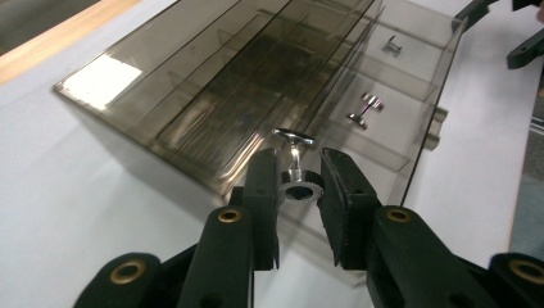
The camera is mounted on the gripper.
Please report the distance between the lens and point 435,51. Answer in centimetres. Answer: Roughly 35.1 centimetres.
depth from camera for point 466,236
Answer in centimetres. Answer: It's roughly 23.3 centimetres from the lens.
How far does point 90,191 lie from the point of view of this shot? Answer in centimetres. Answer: It's 23.7 centimetres away.
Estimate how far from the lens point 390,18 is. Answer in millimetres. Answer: It's about 382 millimetres away.
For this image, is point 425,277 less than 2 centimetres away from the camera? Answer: no
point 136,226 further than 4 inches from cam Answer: yes
